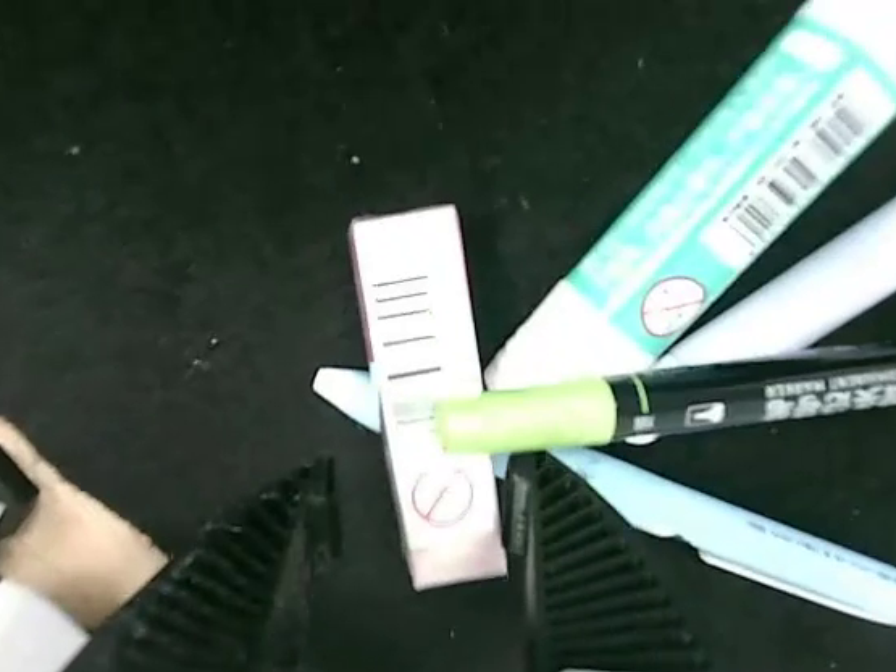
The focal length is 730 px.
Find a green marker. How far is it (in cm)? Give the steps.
Pixel: (829, 380)
Endpoints: (675, 369), (683, 431)
Size in the image = sqrt((683 - 675)^2 + (431 - 369)^2) = 63 px
Actual size: about 1.1 cm
Depth = focal length * actual size / size in the image = 730 * 1.1 / 63 = 12.7 cm
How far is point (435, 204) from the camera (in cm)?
12.6
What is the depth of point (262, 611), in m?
0.097
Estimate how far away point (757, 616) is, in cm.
16.8
